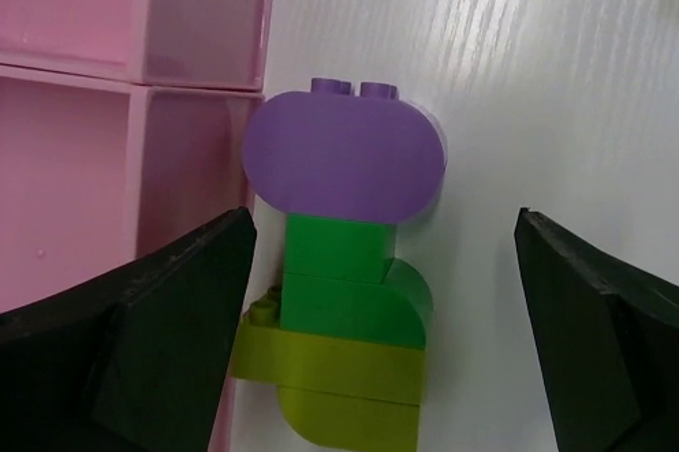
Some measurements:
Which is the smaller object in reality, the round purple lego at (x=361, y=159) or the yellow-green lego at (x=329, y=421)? the yellow-green lego
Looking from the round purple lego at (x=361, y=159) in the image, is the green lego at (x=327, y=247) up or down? down
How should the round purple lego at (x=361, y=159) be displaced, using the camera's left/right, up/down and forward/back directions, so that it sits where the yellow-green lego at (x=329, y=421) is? left by 1.1 cm; down by 8.5 cm; forward by 1.0 cm
